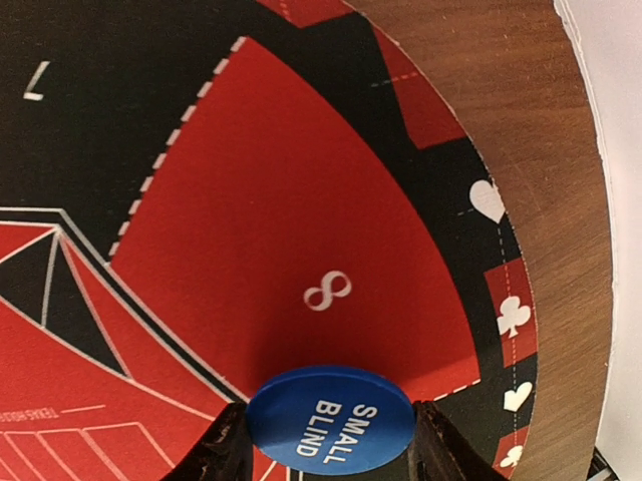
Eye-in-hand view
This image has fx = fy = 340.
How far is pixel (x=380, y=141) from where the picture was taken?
approximately 87 mm

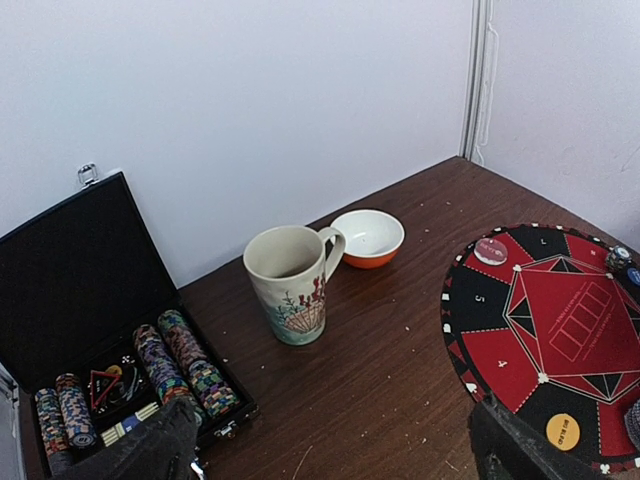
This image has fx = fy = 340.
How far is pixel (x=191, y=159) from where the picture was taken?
approximately 453 mm

